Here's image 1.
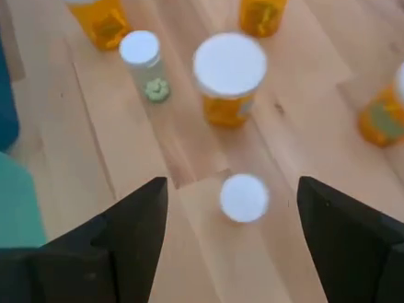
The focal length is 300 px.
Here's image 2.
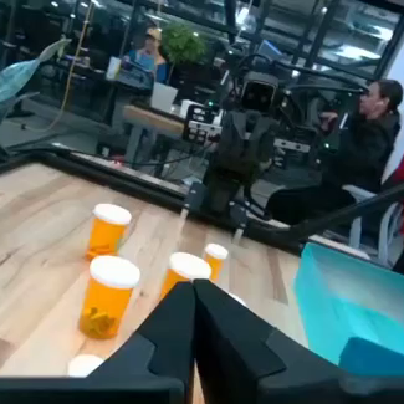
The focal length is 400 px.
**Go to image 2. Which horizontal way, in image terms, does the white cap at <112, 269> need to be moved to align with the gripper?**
right

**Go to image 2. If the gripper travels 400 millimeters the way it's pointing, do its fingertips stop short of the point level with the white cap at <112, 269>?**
nope

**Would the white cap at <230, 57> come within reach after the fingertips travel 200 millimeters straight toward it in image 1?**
yep

